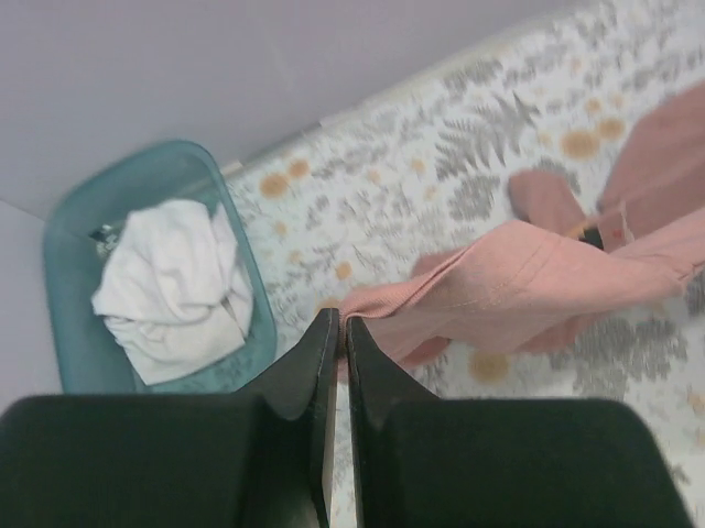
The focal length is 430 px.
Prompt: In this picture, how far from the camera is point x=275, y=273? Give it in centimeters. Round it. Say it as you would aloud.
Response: Fifty-four centimetres

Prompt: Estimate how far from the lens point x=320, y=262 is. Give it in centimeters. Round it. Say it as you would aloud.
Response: Fifty-four centimetres

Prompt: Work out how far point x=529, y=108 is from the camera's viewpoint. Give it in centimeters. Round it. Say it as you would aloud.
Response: Fifty-four centimetres

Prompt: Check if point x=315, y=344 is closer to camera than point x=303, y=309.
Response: Yes

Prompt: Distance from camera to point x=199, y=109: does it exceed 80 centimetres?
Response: No

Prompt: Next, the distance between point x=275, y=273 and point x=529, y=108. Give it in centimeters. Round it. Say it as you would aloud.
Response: Thirty-eight centimetres

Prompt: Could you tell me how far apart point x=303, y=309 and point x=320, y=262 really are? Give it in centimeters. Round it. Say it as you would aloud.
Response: Six centimetres

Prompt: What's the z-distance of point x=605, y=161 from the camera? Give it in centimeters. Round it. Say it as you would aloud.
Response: Fifty centimetres

